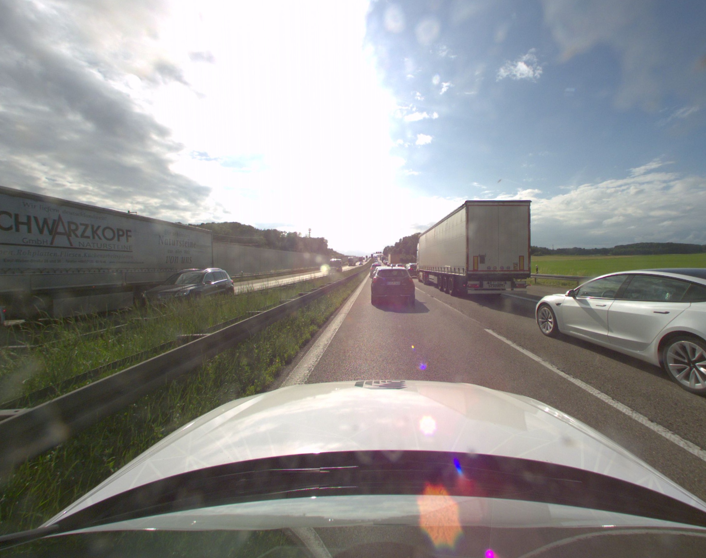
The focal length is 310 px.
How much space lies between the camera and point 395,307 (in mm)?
11064

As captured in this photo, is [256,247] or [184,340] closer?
[184,340]

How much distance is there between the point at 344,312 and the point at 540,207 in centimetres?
856

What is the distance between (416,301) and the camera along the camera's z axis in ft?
40.9

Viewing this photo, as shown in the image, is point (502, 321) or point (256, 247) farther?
point (256, 247)

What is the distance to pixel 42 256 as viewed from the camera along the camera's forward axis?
33.2ft

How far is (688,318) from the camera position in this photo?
3.36 metres

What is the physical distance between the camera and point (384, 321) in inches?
331

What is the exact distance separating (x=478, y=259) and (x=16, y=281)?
14603 mm

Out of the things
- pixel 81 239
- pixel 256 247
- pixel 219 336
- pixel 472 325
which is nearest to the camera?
pixel 219 336

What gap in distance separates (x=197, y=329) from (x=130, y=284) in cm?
1179

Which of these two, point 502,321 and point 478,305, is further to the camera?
point 478,305

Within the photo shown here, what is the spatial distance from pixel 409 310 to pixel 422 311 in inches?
21.9

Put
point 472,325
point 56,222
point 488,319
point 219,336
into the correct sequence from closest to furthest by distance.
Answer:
point 219,336, point 472,325, point 488,319, point 56,222

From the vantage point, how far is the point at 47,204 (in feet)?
33.5

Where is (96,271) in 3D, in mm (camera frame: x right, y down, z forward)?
(-9177, -308, 11904)

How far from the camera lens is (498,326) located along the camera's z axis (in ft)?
23.9

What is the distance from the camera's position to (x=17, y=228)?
9.44 meters

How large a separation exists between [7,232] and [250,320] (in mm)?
9068

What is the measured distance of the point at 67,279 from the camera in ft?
35.6

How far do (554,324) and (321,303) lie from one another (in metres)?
6.60

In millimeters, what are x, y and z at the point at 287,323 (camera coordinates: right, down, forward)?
(-1312, 893, 6504)

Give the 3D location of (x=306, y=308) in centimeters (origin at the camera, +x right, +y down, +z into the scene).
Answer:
(-126, 79, 878)
